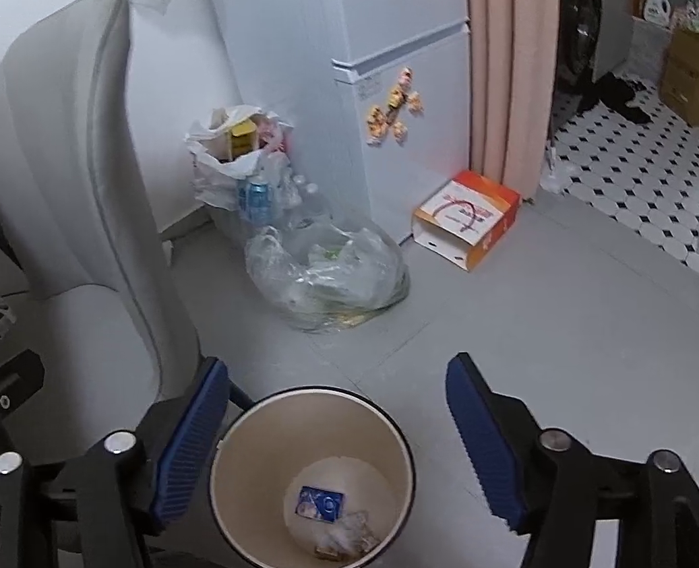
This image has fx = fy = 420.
Guess how far point [624, 259] is from the lens. (in centimetres)
Answer:
105
depth check: point [551, 275] vs the blue packet seen at [320, 502], which is farther
Answer:
point [551, 275]
For the log: distance between the bin seen at [245, 464] and point [551, 275], in centimetres?
Answer:
93
Looking at this photo, what's the depth of the bin seen at [245, 464], in centimetres?
Answer:
52
